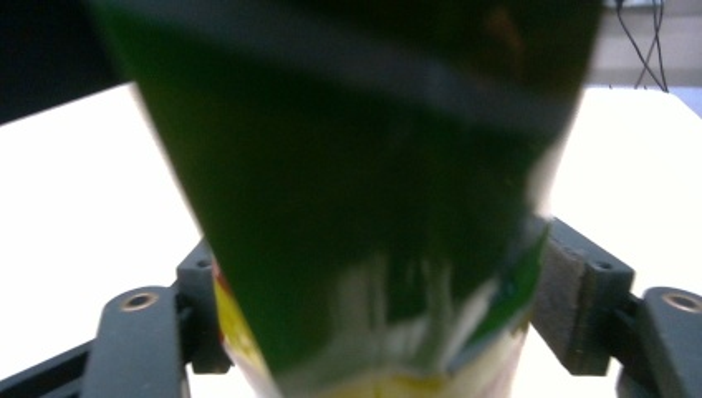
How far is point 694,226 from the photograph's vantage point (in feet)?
0.684

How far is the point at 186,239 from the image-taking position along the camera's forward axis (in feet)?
0.776

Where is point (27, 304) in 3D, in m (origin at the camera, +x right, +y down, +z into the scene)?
(-0.181, 0.059, 0.200)

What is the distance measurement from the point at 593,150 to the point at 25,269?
417 millimetres

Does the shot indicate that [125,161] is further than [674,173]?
Yes

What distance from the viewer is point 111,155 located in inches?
14.25

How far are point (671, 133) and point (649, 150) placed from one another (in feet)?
0.146

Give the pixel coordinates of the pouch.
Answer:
[373,208]

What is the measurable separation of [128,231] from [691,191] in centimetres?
38.2

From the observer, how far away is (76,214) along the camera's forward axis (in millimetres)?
275

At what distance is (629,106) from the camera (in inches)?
14.00

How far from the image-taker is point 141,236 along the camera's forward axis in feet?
0.803

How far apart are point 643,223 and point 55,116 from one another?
2.122ft

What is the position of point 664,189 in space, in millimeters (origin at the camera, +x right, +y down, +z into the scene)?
(212, -6, 240)

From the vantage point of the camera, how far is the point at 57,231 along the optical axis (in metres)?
0.258

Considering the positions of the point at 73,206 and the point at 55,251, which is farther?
the point at 73,206

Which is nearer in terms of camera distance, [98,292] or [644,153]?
[98,292]

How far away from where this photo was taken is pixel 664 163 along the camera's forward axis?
0.875 ft
